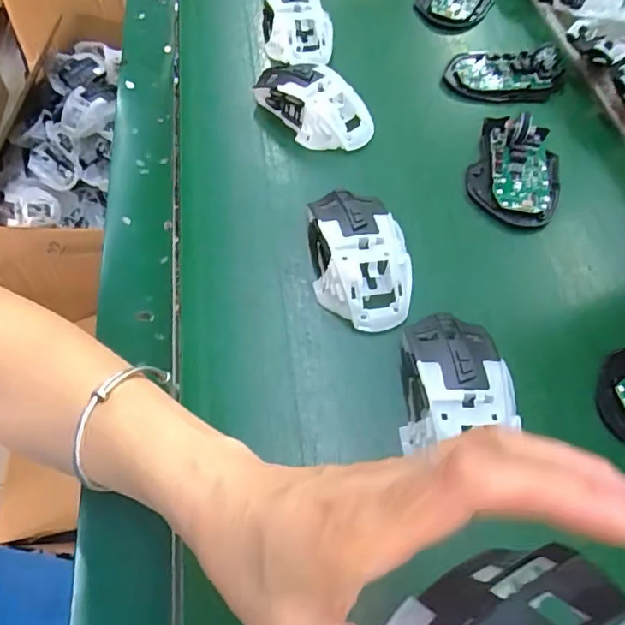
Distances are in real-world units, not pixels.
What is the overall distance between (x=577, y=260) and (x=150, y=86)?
1.447ft

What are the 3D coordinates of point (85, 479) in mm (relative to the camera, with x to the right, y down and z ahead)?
(-111, 82, 251)

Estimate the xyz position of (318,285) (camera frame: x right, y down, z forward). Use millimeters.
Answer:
(4, -19, 362)

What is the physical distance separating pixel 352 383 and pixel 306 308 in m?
0.063

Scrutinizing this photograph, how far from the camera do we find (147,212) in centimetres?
39.0

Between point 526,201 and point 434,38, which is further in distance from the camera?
point 434,38

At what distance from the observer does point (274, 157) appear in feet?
1.429

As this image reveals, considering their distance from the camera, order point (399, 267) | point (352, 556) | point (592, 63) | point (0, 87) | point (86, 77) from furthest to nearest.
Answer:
1. point (0, 87)
2. point (86, 77)
3. point (592, 63)
4. point (399, 267)
5. point (352, 556)

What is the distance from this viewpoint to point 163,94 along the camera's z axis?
1.540ft

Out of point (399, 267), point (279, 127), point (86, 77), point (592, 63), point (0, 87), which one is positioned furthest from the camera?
point (0, 87)

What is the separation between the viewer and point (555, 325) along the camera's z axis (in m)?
0.526

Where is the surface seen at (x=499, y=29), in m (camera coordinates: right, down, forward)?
(0.201, -0.304, 0.554)

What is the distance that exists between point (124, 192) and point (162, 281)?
9.9 cm

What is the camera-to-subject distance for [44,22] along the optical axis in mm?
899

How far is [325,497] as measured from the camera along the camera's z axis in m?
0.171

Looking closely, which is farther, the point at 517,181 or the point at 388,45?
the point at 388,45

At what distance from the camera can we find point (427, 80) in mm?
503

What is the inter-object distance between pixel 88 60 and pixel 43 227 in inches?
11.60

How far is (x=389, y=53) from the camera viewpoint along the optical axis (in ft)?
1.735

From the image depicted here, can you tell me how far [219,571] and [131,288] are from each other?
0.223 meters

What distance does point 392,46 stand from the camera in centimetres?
53.1

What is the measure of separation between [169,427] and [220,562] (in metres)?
0.066

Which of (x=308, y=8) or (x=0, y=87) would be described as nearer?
(x=308, y=8)
